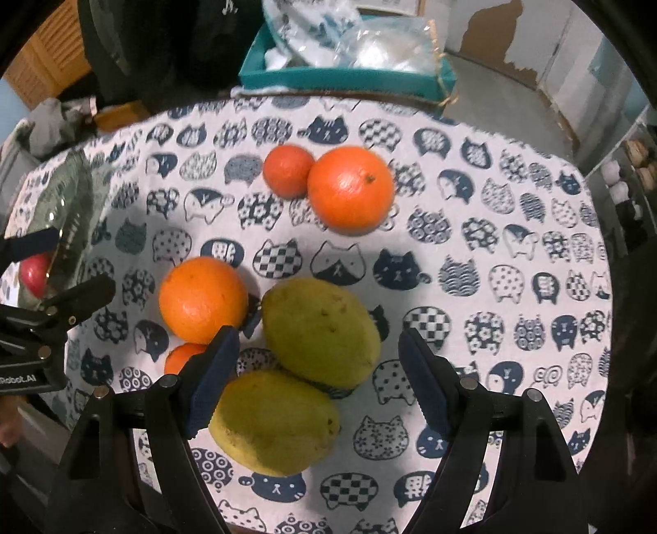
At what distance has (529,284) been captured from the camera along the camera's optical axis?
179 millimetres

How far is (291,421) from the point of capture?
0.11 meters

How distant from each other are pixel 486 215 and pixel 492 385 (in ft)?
0.52

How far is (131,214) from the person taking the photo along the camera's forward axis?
0.20 metres

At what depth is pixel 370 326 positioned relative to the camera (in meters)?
0.14

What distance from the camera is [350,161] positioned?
0.534ft

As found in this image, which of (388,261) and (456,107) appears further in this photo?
(456,107)

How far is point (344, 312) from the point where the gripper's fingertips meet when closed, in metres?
0.02

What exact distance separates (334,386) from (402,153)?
20.9cm

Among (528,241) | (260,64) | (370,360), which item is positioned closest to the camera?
(370,360)

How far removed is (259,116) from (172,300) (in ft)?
0.66

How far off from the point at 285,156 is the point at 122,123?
92.5 centimetres

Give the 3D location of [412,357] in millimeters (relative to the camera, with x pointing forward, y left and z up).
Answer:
(94, -39, -37)

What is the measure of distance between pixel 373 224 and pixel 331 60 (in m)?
0.36

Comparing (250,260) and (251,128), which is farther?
(251,128)

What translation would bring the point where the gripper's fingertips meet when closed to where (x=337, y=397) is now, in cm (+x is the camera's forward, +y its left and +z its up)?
(3.8, -1.4, -5.9)

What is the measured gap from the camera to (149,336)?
0.588ft

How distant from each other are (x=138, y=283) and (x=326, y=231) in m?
0.18

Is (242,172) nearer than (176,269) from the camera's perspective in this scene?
No

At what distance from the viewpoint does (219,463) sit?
0.14 metres

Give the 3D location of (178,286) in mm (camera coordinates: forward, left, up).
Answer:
(144, 88, -13)

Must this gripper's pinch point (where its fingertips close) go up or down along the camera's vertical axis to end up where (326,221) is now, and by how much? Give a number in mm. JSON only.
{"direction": "up", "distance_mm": 69}

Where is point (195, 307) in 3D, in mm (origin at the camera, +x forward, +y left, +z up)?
(140, 74, -25)

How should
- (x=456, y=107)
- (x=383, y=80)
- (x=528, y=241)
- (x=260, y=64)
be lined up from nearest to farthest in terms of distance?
(x=528, y=241)
(x=383, y=80)
(x=260, y=64)
(x=456, y=107)

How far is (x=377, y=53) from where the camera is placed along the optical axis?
0.986 ft

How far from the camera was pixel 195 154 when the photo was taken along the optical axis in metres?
0.23

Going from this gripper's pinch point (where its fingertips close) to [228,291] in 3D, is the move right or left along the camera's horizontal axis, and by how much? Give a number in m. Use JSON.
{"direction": "left", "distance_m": 0.057}
